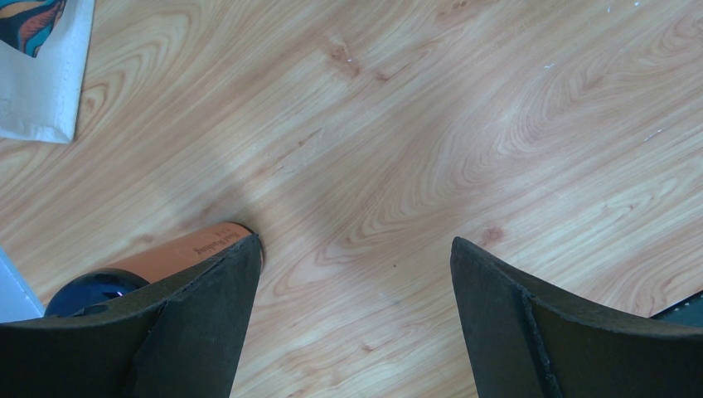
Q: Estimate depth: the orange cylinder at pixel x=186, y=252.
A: About 0.202 meters from the camera.
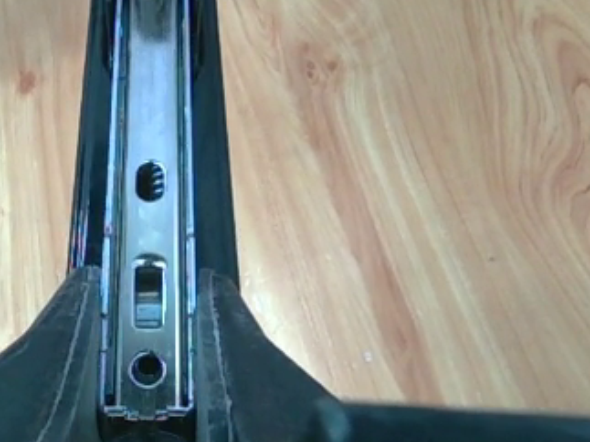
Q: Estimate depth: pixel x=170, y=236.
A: About 0.137 meters from the camera.
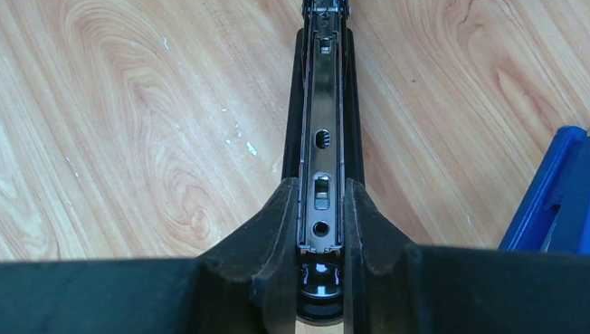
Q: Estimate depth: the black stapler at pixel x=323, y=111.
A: About 0.147 meters from the camera.
